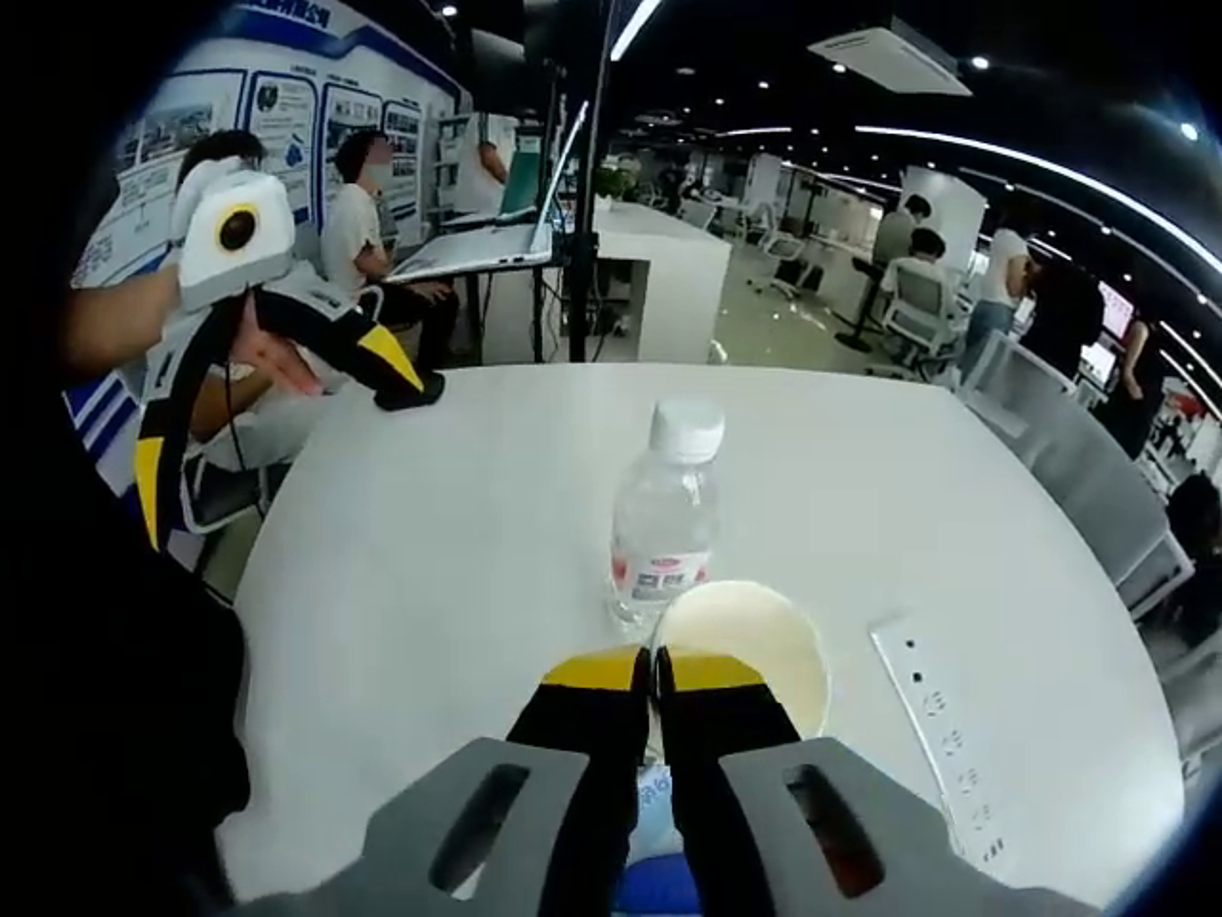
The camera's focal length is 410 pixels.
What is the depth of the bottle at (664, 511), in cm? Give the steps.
Real size ≈ 5.0 cm
Edge pixels: (615, 507), (714, 515)
Size in the image = √((714 - 615)² + (515 - 507)²) = 99 px
Depth = focal length · real size / size in the image = 410 · 5.0 / 99 = 20.7 cm
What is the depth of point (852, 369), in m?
2.655
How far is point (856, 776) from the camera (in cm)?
4.6
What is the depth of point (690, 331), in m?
2.202
